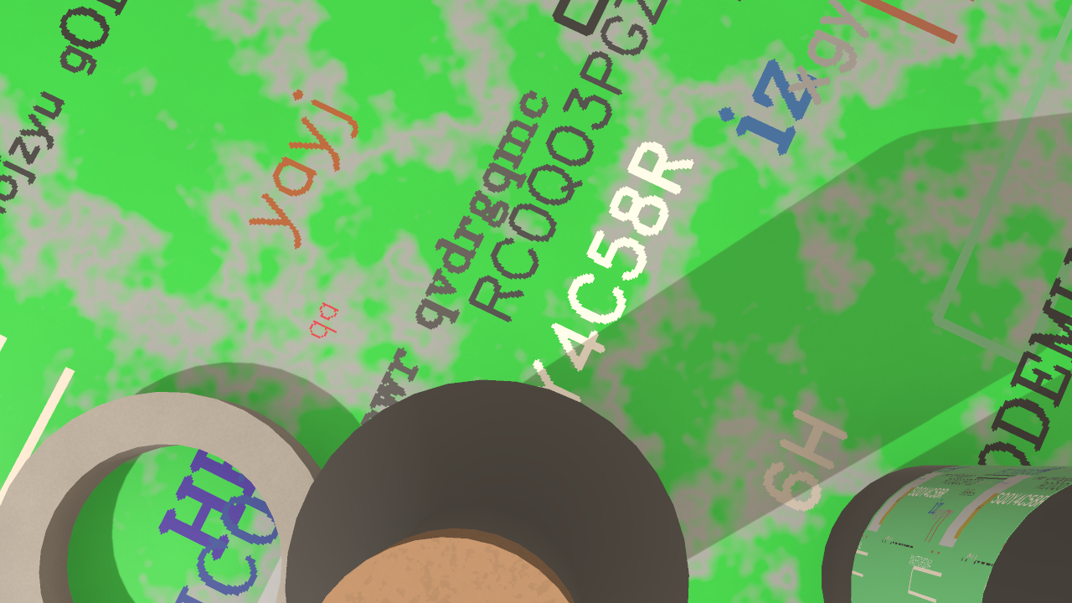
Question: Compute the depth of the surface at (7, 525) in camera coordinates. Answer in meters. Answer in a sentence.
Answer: Looking through the camera, the surface at (7, 525) is about 0.40 meters away.

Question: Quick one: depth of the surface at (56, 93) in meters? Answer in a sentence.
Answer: From where the picture was taken, the surface at (56, 93) is about 0.44 meters away.

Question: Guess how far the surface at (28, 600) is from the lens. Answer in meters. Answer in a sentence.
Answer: The surface at (28, 600) lies at roughly 0.40 meters from the camera.

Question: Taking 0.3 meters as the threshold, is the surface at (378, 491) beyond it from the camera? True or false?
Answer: false

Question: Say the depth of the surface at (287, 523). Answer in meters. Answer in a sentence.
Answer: Measured from the camera, the surface at (287, 523) is 0.40 meters away.

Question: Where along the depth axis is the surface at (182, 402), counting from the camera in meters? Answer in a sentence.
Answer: From the lens, the surface at (182, 402) is about 0.40 meters away.

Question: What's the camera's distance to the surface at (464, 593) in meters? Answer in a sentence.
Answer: From the look of it, the surface at (464, 593) is 0.13 meters from the camera.

